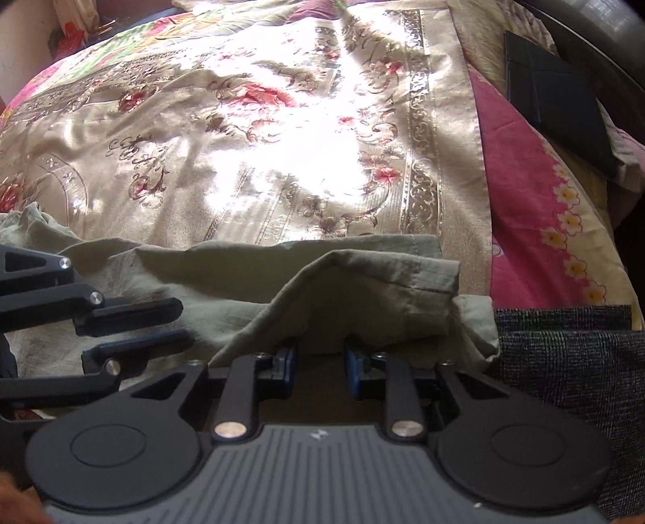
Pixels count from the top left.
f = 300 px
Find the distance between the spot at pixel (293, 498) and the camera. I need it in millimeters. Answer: approximately 38 millimeters
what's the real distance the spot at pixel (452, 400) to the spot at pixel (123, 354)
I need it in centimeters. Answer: approximately 13.3 centimeters
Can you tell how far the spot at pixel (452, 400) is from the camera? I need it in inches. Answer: approximately 2.6 inches
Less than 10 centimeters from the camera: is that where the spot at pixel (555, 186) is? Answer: nope
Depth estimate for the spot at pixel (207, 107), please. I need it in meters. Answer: approximately 0.350 meters
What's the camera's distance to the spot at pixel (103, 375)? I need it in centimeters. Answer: approximately 10.0 centimeters
